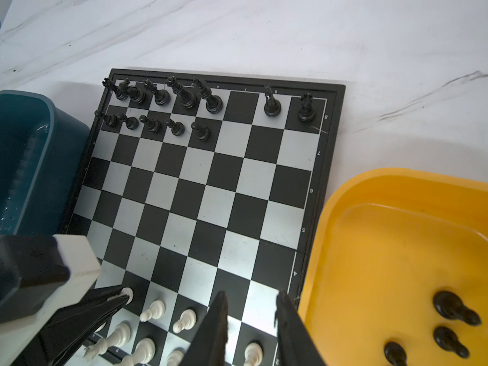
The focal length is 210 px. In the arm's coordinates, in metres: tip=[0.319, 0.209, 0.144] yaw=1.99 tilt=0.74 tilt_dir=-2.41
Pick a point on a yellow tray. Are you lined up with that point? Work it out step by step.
Yellow tray: at (415, 234)
Going straight down, the gripper lands at: (280, 266)
Offset right in the image ≈ 0.119 m
Offset up in the image ≈ 0.026 m
Image right, in the arm's axes = (cos(yaw), sin(yaw)) = (cos(1.99), sin(1.99)) = (-0.407, 0.913)
Image up, in the arm's axes = (-sin(yaw), cos(yaw)) = (-0.913, -0.407)
Move = offset right × image right + offset up × image up = 0.119 × (-0.407, 0.913) + 0.026 × (-0.913, -0.407) = (-0.072, 0.098) m
New position = tip + move = (0.319, 0.209) + (-0.072, 0.098) = (0.247, 0.307) m
Distance to move = √((-0.072)² + 0.098²) = 0.122 m
Lined up (within 0.02 m)? 0.122 ≥ 0.02, so no
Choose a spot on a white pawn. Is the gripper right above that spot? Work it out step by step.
White pawn: at (118, 338)
Going straight down, the gripper lands at: (280, 266)
Offset right in the image ≈ -0.166 m
Offset up in the image ≈ -0.068 m
Image right, in the arm's axes = (cos(yaw), sin(yaw)) = (cos(1.99), sin(1.99)) = (-0.407, 0.913)
Image up, in the arm's axes = (-sin(yaw), cos(yaw)) = (-0.913, -0.407)
Move = offset right × image right + offset up × image up = -0.166 × (-0.407, 0.913) + (-0.068) × (-0.913, -0.407) = (0.130, -0.124) m
New position = tip + move = (0.319, 0.209) + (0.130, -0.124) = (0.449, 0.085) m
Distance to move = √(0.130² + (-0.124)²) = 0.180 m
Lined up (within 0.02 m)? 0.180 ≥ 0.02, so no
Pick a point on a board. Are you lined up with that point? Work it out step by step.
Board: at (197, 217)
Going straight down, the gripper lands at: (280, 266)
Offset right in the image ≈ -0.087 m
Offset up in the image ≈ 0.044 m
Image right, in the arm's axes = (cos(yaw), sin(yaw)) = (cos(1.99), sin(1.99)) = (-0.407, 0.913)
Image up, in the arm's axes = (-sin(yaw), cos(yaw)) = (-0.913, -0.407)
Move = offset right × image right + offset up × image up = -0.087 × (-0.407, 0.913) + 0.044 × (-0.913, -0.407) = (-0.005, -0.097) m
New position = tip + move = (0.319, 0.209) + (-0.005, -0.097) = (0.314, 0.112) m
Distance to move = √((-0.005)² + (-0.097)²) = 0.097 m
Lined up (within 0.02 m)? 0.097 ≥ 0.02, so no
